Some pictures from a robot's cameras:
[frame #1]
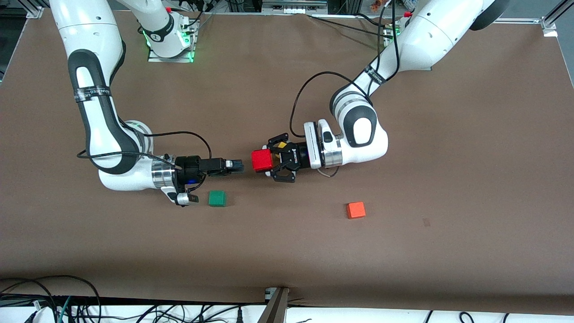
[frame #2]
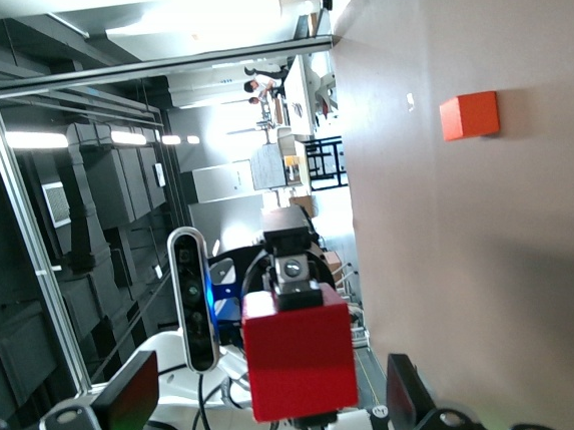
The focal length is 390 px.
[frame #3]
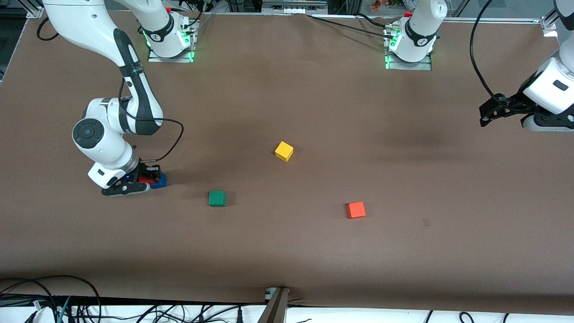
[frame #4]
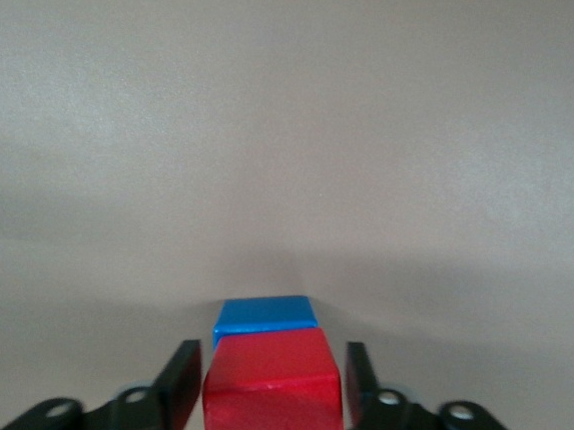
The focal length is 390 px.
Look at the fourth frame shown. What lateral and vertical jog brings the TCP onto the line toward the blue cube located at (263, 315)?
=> Left by 0.8 cm and up by 1.0 cm
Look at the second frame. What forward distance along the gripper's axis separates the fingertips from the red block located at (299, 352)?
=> Roughly 5.4 cm
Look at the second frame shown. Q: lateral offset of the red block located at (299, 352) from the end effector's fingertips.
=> Right by 1.0 cm
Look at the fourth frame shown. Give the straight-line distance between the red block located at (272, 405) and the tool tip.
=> Roughly 3.1 cm
